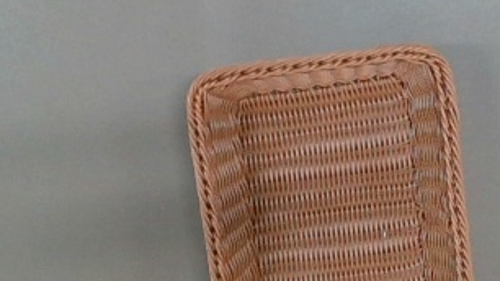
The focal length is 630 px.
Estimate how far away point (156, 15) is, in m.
0.630
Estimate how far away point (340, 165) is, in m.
0.641
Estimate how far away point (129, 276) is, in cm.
65.5
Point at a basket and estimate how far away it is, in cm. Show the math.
Location: (329, 156)
Edge pixels: (208, 247), (464, 216)
Span in the image = sqrt((464 - 208)^2 + (247 - 216)^2) = 258 px
True span: about 24.1 cm
Distance = focal length * true span / span in the image = 630 * 24.1 / 258 = 58.8 cm
